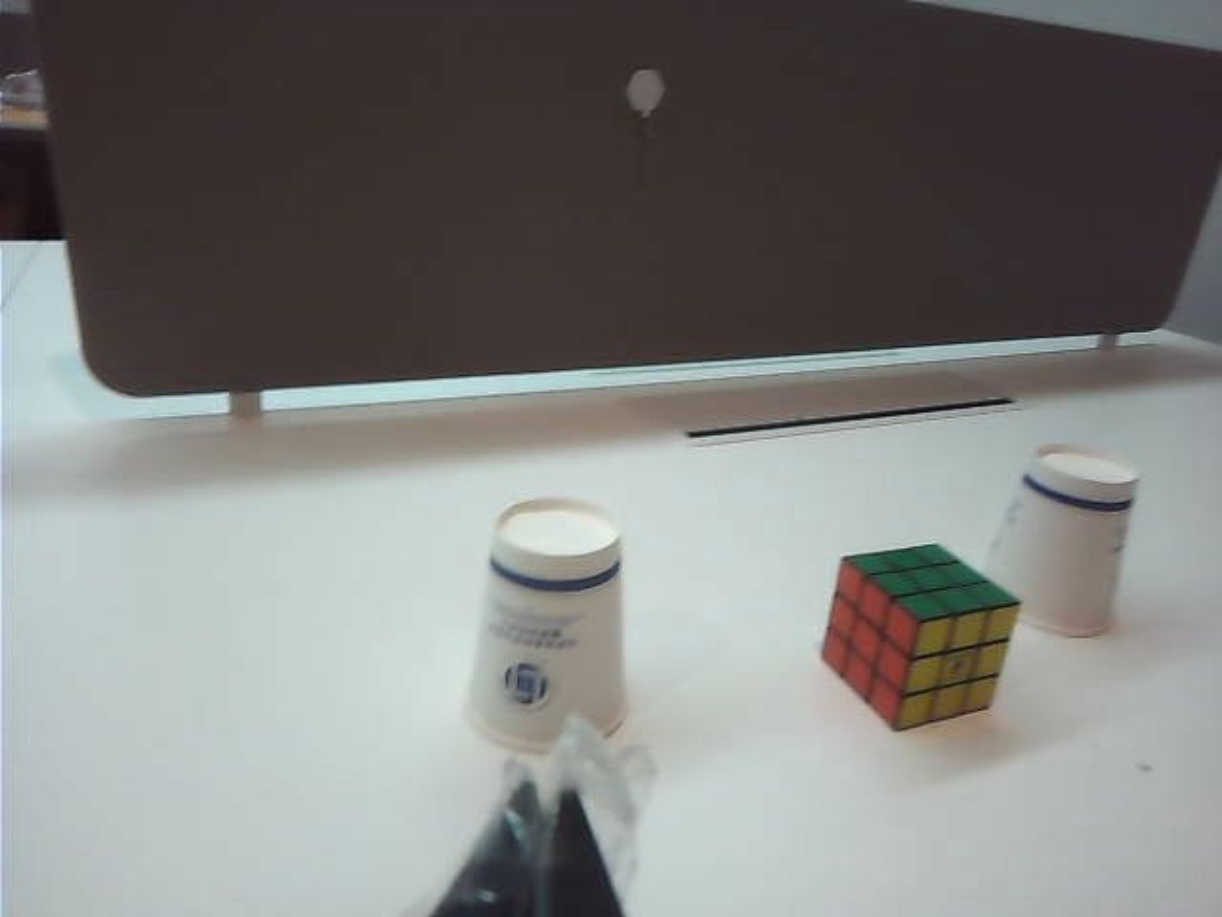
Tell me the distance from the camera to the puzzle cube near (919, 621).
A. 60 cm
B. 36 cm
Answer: B
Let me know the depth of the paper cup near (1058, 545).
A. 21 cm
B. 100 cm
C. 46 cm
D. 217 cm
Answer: C
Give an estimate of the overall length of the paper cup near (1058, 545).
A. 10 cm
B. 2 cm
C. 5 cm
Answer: A
